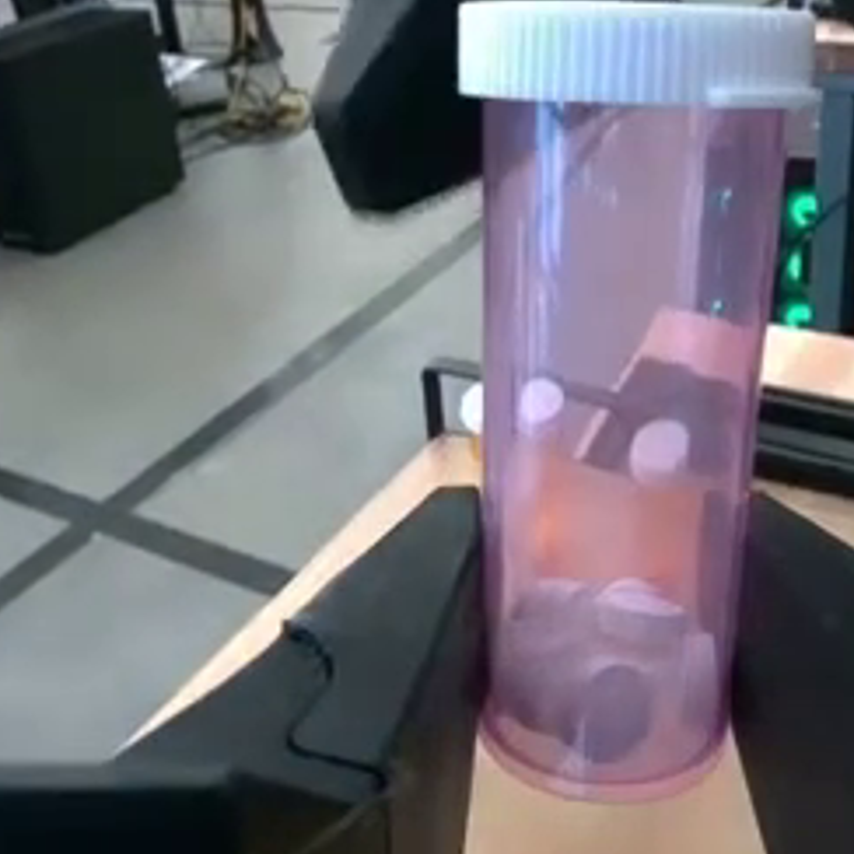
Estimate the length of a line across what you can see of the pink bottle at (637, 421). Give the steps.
True size: about 6.3 cm
Edge pixels: (637, 5), (637, 799)
Apparent size = 799 - 5 = 794 px
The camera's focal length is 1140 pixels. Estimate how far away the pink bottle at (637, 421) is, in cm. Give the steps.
Distance = focal length * true size / apparent size = 1140 * 6.3 / 794 = 9.0 cm
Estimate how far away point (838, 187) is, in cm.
167.0
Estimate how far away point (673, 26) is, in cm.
7.9
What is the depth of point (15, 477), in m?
2.211
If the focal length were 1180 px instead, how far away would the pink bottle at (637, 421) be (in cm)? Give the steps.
Distance = focal length * true size / apparent size = 1180 * 6.3 / 794 = 9.4 cm
